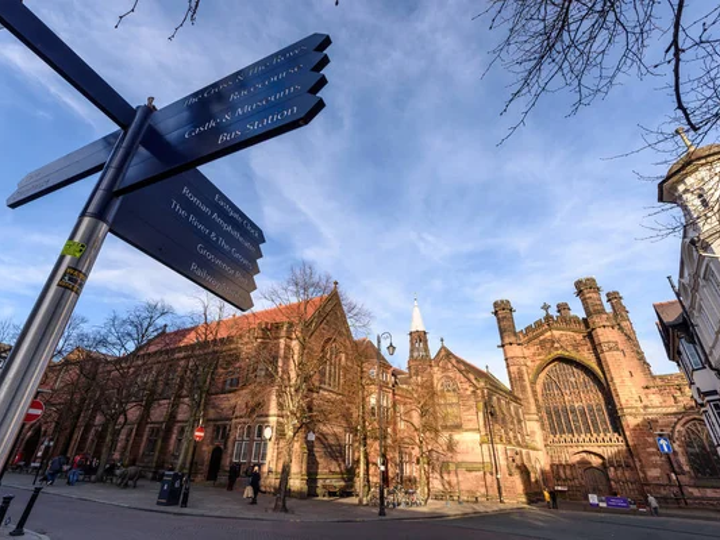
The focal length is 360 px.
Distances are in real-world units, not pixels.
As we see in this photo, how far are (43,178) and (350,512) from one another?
1749 centimetres

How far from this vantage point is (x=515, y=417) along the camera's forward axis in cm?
3613

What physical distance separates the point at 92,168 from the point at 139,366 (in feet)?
95.7

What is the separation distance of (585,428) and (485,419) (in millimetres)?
13323

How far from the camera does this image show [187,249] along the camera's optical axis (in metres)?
3.06

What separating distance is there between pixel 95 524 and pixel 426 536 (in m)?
9.64

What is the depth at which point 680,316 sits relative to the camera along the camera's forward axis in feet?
78.8

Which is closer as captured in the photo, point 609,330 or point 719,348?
point 719,348

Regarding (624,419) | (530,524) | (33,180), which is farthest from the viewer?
(624,419)

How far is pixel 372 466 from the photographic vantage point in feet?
88.4

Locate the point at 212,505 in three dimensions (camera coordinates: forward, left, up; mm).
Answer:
(14886, 6162, -9822)

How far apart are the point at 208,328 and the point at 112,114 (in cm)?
2684

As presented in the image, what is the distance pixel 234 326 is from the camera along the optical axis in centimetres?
2678

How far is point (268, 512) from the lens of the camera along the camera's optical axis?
549 inches

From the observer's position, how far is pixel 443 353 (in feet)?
114

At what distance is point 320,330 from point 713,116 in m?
23.4

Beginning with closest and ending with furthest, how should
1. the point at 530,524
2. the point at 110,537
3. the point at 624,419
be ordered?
the point at 110,537 < the point at 530,524 < the point at 624,419

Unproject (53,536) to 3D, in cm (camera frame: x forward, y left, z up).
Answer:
(826, 720, -625)

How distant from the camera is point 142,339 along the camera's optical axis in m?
25.4

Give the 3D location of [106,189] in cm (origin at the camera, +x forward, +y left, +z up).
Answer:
(250, 179, 57)

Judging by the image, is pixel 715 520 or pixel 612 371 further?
pixel 612 371

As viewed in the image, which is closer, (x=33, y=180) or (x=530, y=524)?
(x=33, y=180)

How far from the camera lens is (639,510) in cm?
2818
